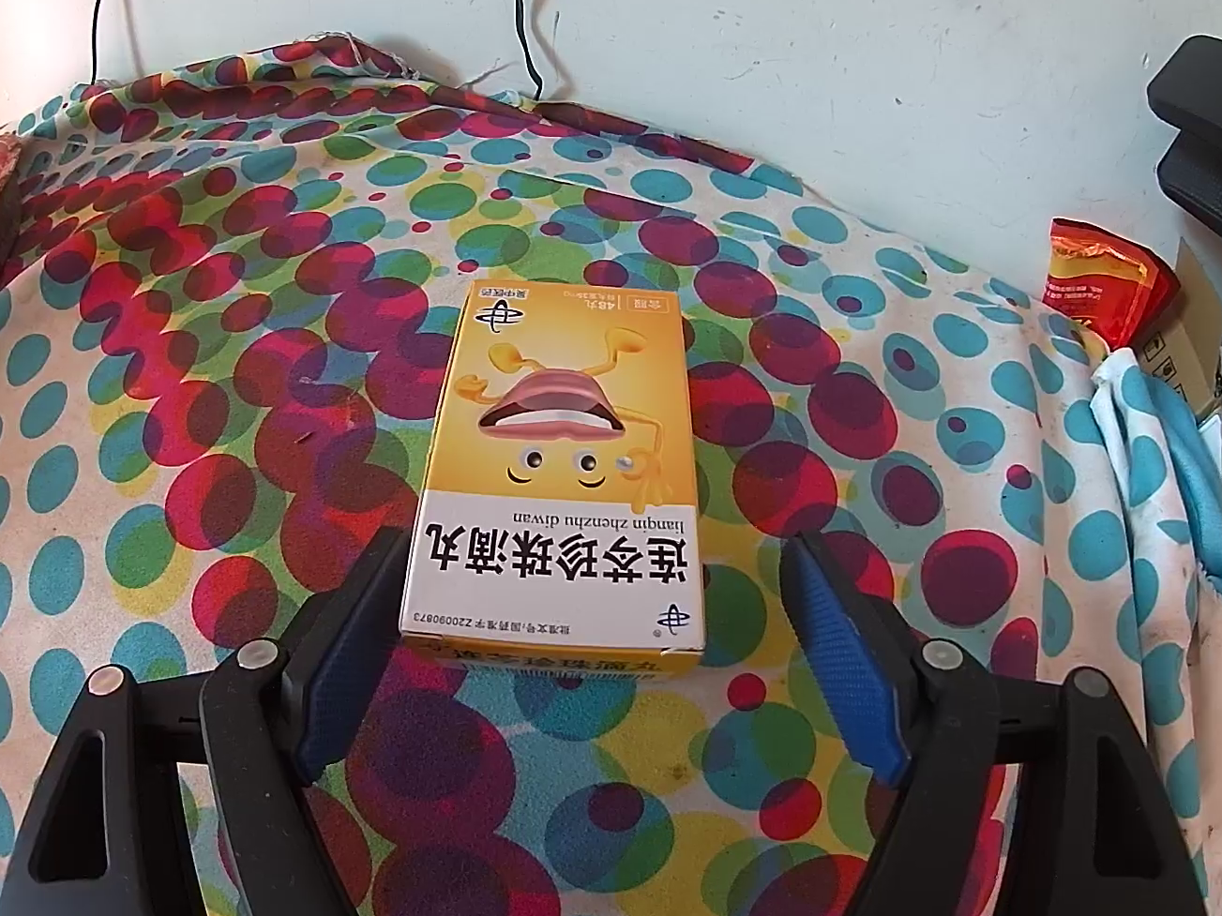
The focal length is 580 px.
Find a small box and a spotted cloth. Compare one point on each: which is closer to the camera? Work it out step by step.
Small box: at (555, 537), depth ≈ 9.6 cm
Spotted cloth: at (165, 441), depth ≈ 12.9 cm
Depths: 9.6 < 12.9
Closer to the camera: small box
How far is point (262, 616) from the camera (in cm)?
10.6
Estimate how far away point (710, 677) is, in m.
0.109
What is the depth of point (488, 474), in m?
0.103
